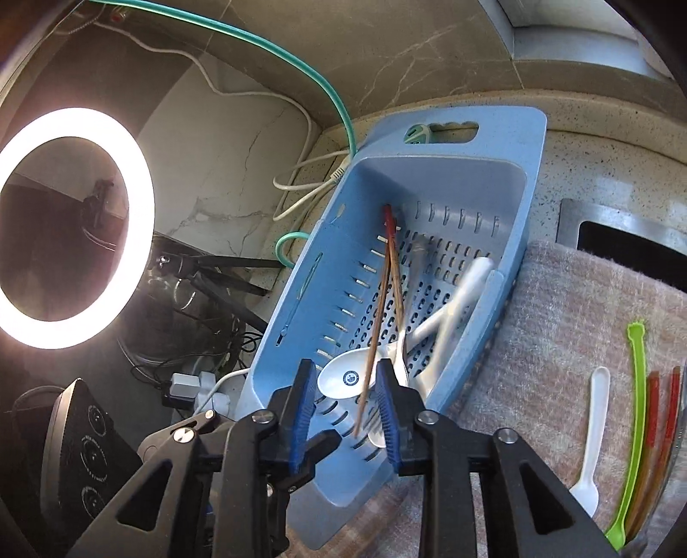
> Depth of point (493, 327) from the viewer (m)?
About 0.161 m
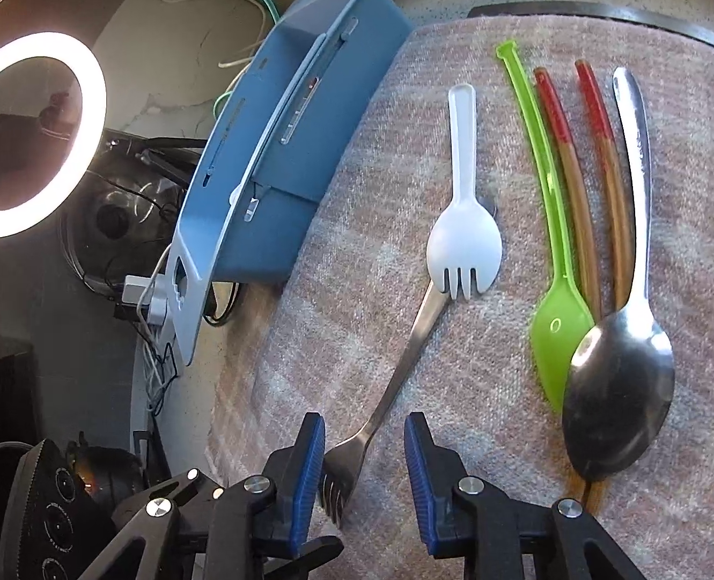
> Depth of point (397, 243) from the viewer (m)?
About 0.155 m
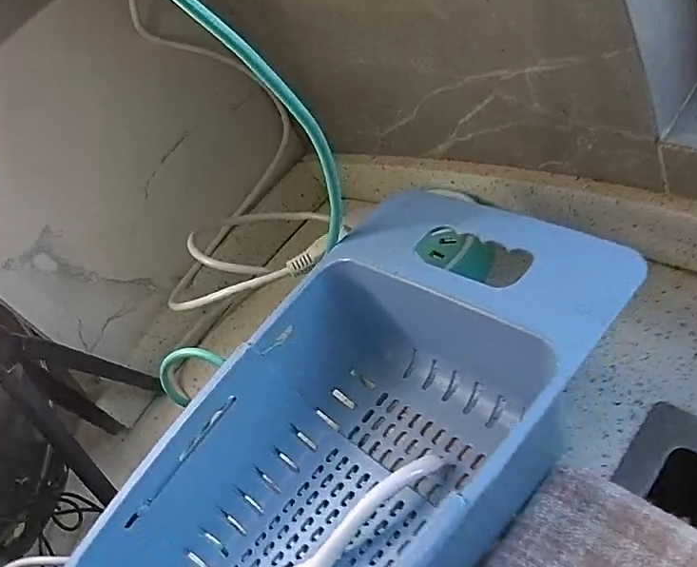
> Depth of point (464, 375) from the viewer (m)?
About 0.329 m
